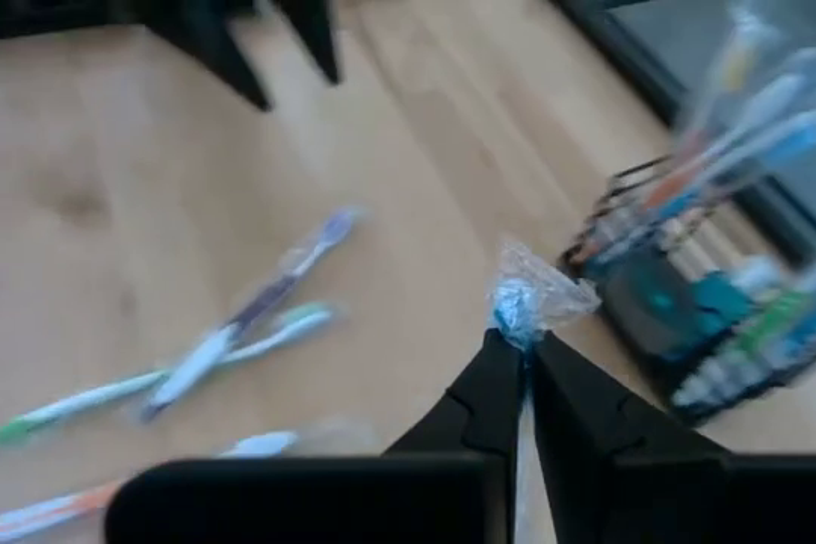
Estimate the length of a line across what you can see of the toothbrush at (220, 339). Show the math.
Real size ≈ 18.9 cm
Edge pixels: (141, 417), (354, 209)
Apparent size = √((354 − 141)² + (417 − 209)²) = 298 px
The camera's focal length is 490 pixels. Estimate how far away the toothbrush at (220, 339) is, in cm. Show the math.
Depth = focal length × real size ÷ apparent size = 490 × 18.9 ÷ 298 = 31.1 cm
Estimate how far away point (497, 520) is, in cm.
3.8
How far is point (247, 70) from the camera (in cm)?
24.8
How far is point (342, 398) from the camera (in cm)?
30.8
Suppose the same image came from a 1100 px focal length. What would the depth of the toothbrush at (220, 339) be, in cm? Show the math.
Depth = focal length × real size ÷ apparent size = 1100 × 18.9 ÷ 298 = 69.8 cm
